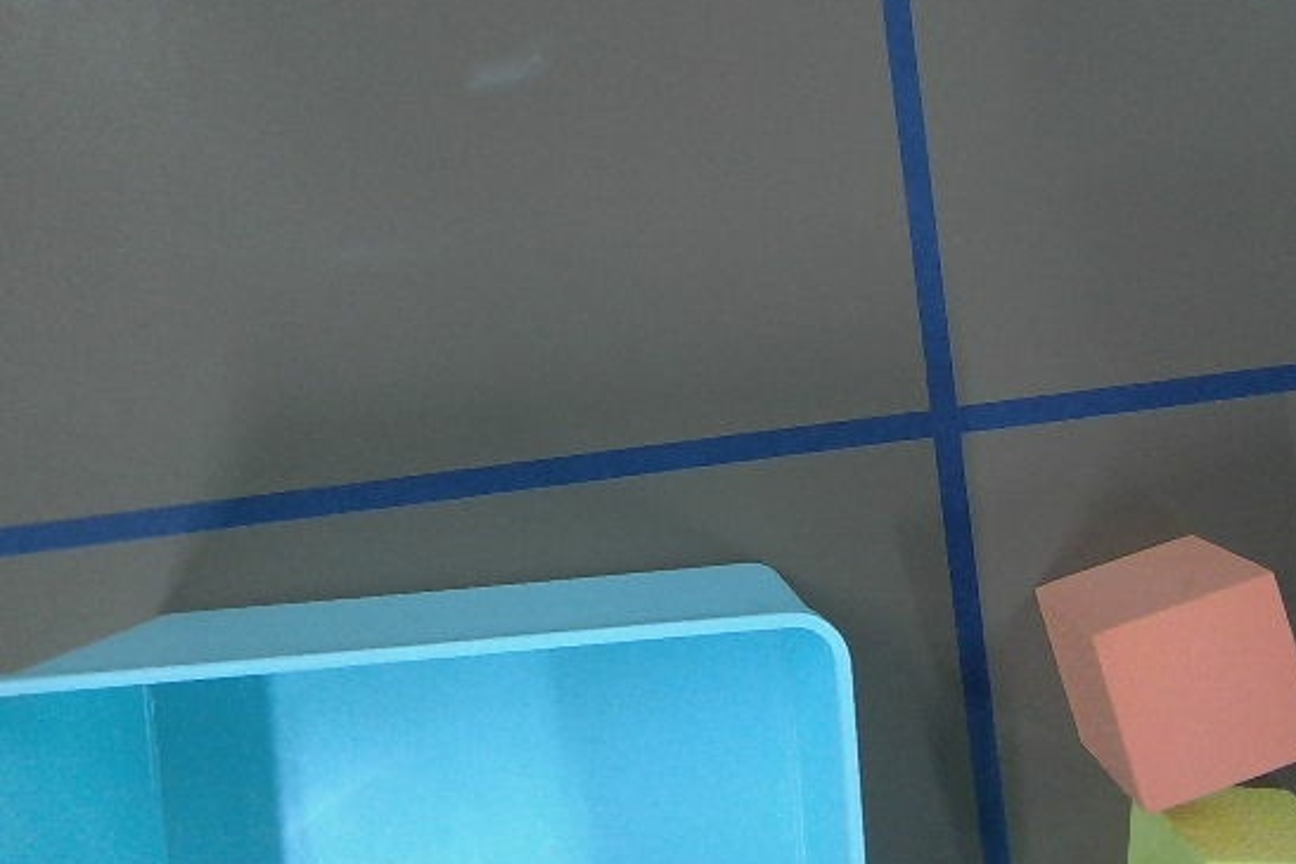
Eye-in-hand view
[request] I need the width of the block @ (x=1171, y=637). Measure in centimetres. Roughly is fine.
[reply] 8 cm
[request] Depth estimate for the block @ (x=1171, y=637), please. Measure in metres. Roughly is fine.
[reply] 0.35 m
